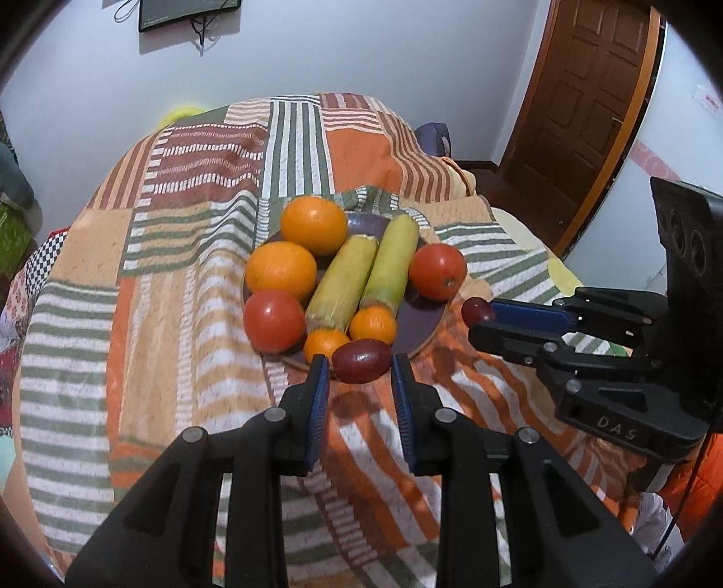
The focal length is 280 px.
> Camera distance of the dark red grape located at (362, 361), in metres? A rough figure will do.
0.12
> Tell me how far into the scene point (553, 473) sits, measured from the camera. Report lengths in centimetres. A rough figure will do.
5
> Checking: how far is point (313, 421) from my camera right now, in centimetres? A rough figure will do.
8
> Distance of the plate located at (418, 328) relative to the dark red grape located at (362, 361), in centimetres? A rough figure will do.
12
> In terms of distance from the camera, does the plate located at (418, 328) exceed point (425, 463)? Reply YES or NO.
YES
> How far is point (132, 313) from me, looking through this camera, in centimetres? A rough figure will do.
22
